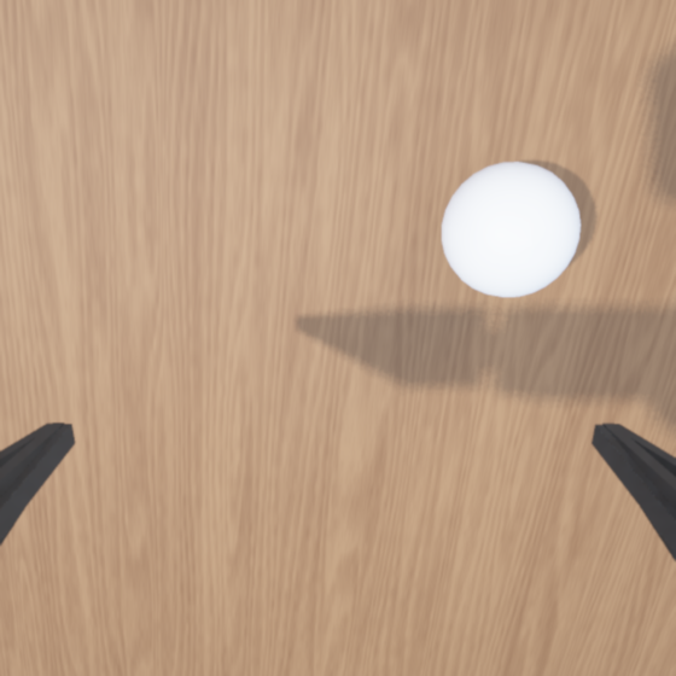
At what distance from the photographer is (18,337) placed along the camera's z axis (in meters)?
0.209

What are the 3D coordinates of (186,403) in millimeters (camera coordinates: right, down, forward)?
(-57, 25, 219)

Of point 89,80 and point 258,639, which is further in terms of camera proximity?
point 258,639

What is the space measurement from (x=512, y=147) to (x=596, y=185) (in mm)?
31

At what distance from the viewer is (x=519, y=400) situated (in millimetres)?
219

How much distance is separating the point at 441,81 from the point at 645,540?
0.198m

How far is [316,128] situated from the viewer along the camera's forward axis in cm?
18.5

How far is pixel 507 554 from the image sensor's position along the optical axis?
9.61 inches

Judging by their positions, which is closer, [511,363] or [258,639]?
[511,363]

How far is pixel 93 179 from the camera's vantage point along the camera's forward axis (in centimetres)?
19.0

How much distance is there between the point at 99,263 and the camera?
200 millimetres

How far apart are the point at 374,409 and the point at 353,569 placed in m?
0.076

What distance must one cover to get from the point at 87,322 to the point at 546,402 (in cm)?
17.0

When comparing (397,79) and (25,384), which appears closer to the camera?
(397,79)

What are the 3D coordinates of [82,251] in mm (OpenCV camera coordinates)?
(-87, -29, 199)

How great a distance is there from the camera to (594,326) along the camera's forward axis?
208 millimetres

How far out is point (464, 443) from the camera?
225 mm
